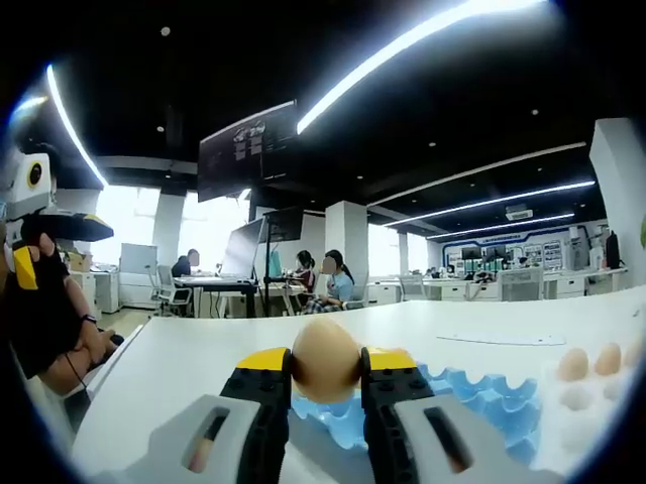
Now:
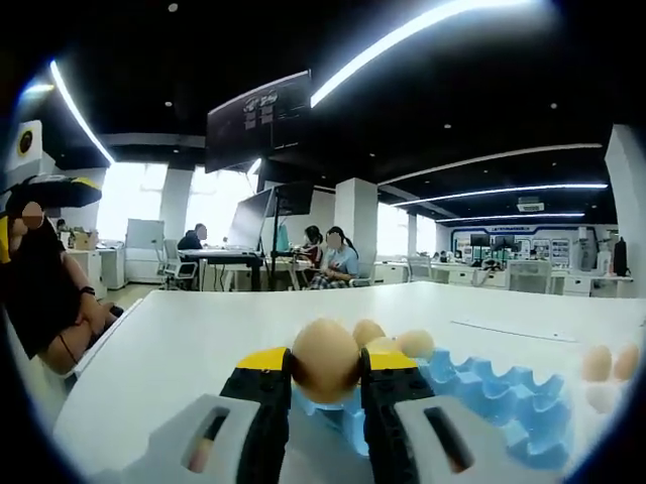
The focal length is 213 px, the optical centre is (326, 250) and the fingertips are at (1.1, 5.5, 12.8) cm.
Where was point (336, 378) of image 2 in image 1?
[335, 380]
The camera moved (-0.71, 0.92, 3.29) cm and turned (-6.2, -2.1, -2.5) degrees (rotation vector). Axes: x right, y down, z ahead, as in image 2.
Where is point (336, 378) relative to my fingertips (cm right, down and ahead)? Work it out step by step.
Match in image 1: (335, 380)
Lens distortion: too large to triangulate
Estimated depth ≈ 9.2 cm
Right of the camera ≈ 0.5 cm
Down from the camera ≈ 6.4 cm
From the fingertips = (right, down, depth) - fingertips = (0.5, 6.4, 9.2) - (1.1, 5.5, 12.8) = (-0.6, 0.9, -3.6) cm
Is that point where the fingertips would close? maybe
